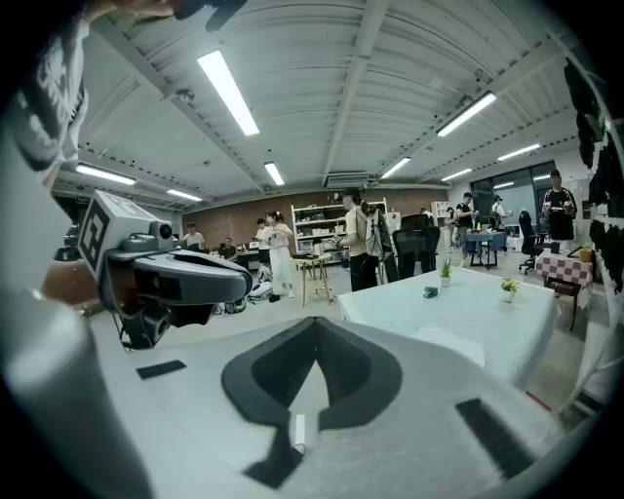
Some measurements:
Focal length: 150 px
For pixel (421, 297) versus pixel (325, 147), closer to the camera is pixel (421, 297).
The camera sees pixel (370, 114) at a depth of 6.1 feet.
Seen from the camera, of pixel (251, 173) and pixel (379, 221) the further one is pixel (251, 173).
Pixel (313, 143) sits 8.8 feet from the camera.
